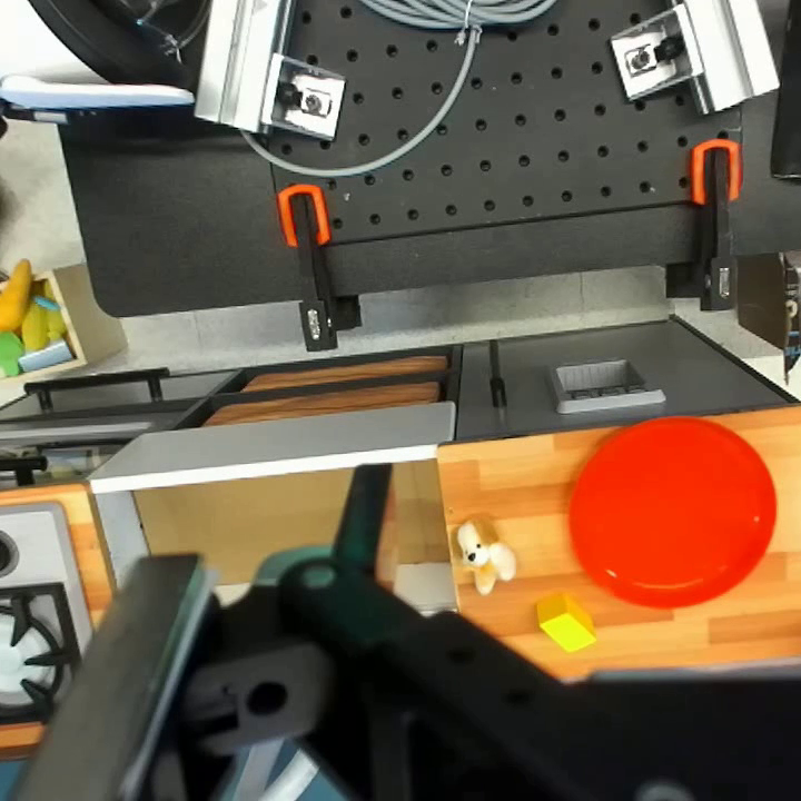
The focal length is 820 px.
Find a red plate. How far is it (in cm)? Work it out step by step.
Pixel: (675, 496)
Opposite edges: (570, 512), (775, 512)
Size in pixels = 775 − 570 = 205 px
Physical size ≈ 18.1 cm
Distance = focal length × physical size / size in pixels = 820 × 18.1 / 205 = 72.4 cm
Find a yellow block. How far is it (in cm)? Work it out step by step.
Pixel: (566, 624)
Opposite edges: (541, 598), (588, 644)
Size in pixels = √((588 − 541)² + (644 − 598)²) = 66 px
Physical size ≈ 5.7 cm
Distance = focal length × physical size / size in pixels = 820 × 5.7 / 66 = 70.8 cm
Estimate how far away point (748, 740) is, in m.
0.087
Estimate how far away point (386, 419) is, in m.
0.839
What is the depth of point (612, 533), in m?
0.726
